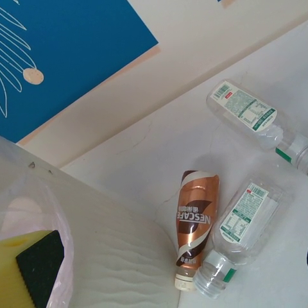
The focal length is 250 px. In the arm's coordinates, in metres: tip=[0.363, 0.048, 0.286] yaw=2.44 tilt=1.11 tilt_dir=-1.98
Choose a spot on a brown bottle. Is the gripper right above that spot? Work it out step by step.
Brown bottle: pixel (195, 221)
Spot straight below the gripper: (298, 290)
Offset right in the image: about -0.108 m
Offset up in the image: about 0.084 m
Image right, in the arm's axes = (cos(yaw), sin(yaw)) = (cos(2.44), sin(2.44)) = (-0.764, 0.645)
Image up, in the arm's axes = (-sin(yaw), cos(yaw)) = (-0.645, -0.764)
Move = offset right * image right + offset up * image up = -0.108 * (-0.764, 0.645) + 0.084 * (-0.645, -0.764) = (0.028, -0.134) m
New position = tip + move = (0.363, 0.048) + (0.028, -0.134) = (0.391, -0.086) m
Length of the move = sqrt(0.028^2 + (-0.134)^2) = 0.137 m
Lined up (within 0.02 m)? 0.137 >= 0.02, so no
